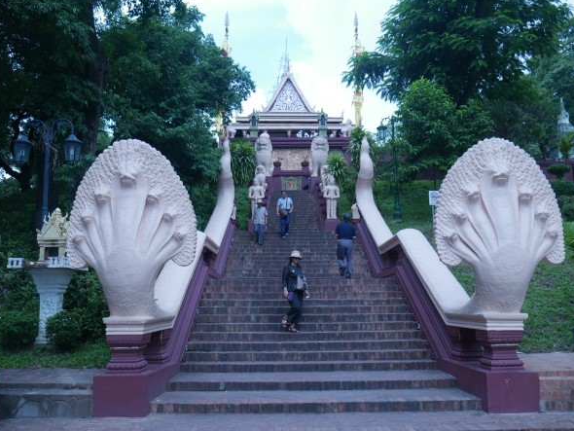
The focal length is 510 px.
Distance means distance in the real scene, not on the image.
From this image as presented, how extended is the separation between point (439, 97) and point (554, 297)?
354 inches

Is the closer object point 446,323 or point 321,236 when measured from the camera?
point 446,323

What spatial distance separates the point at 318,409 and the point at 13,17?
32.5ft

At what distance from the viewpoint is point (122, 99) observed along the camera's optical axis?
42.1 ft

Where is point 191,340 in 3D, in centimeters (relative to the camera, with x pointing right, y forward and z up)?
(-130, 690, -168)

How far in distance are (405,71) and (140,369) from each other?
60.5 ft

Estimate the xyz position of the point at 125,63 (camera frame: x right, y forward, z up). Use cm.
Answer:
(-375, 1185, 354)

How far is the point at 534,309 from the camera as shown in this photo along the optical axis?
27.7 ft

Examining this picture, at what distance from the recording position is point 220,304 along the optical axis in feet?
26.2

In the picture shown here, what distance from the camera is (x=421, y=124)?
52.7 feet

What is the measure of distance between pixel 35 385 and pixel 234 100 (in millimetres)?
18104

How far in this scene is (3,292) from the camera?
921 cm

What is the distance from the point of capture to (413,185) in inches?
784

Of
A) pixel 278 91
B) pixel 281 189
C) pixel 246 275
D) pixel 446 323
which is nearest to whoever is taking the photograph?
pixel 446 323

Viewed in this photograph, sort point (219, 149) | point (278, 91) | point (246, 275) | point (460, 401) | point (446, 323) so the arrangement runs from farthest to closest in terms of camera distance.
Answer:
point (278, 91) > point (219, 149) > point (246, 275) > point (446, 323) > point (460, 401)

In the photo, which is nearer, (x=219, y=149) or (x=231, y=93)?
(x=219, y=149)

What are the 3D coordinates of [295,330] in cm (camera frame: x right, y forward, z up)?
(12, 713, -160)

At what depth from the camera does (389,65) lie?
21629 mm

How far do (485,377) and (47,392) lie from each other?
442cm

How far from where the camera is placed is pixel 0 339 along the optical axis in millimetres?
6957

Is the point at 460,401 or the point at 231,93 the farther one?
the point at 231,93

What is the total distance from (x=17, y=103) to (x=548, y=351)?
46.8ft

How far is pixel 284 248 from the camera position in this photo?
36.5ft
